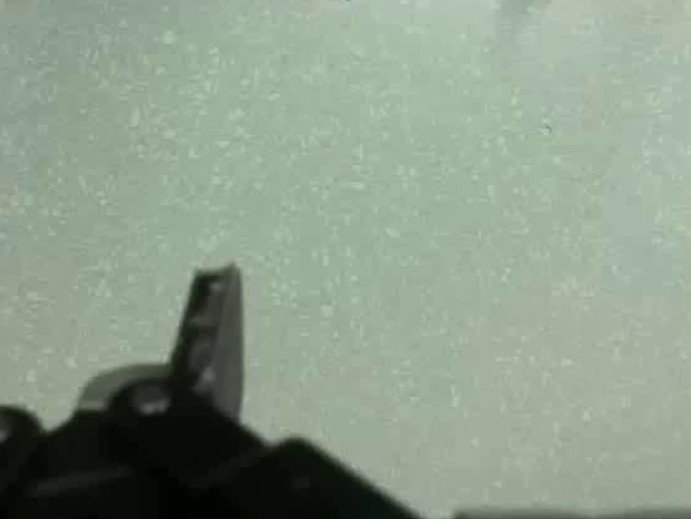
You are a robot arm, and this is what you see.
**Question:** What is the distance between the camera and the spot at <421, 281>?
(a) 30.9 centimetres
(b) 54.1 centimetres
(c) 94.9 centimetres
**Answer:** (b) 54.1 centimetres

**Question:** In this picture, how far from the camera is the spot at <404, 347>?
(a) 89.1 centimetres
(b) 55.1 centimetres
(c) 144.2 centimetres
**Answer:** (b) 55.1 centimetres

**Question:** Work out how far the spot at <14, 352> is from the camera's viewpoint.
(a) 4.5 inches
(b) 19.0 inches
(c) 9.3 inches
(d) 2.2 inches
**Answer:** (b) 19.0 inches

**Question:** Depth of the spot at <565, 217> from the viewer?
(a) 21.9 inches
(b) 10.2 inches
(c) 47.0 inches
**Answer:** (a) 21.9 inches

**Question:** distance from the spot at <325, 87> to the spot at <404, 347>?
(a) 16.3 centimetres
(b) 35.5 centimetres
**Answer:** (a) 16.3 centimetres

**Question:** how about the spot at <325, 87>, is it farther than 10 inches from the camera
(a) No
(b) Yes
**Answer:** (b) Yes

